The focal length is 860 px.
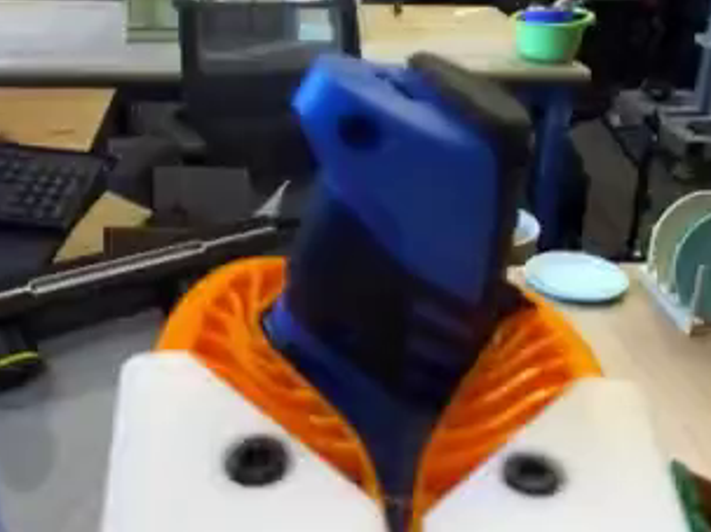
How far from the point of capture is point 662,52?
14.610 ft

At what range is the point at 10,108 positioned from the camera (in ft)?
5.741

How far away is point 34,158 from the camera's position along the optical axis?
1.064 meters

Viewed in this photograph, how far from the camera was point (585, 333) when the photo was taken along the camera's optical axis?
853 mm

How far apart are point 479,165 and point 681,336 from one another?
766 mm

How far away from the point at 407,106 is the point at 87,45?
2.286 m

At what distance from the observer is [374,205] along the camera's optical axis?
161 mm

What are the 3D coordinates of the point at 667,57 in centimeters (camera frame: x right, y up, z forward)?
(165.2, 110.7, 445.0)

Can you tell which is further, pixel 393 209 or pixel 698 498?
pixel 698 498

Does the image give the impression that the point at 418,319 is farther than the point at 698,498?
No

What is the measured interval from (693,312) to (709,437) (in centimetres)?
17.7

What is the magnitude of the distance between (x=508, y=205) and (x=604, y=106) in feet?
13.739

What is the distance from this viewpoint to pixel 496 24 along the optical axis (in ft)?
8.340

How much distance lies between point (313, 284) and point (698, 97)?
447.6 centimetres

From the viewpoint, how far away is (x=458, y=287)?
16.5 cm

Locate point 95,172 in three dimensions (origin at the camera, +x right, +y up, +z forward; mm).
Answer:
(-315, 114, 1048)

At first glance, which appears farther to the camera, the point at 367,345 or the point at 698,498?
the point at 698,498

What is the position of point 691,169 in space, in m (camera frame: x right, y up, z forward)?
(1.547, 0.444, 3.891)

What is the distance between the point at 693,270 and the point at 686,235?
0.037 metres

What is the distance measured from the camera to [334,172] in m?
0.162

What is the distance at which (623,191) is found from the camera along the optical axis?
3.559 metres
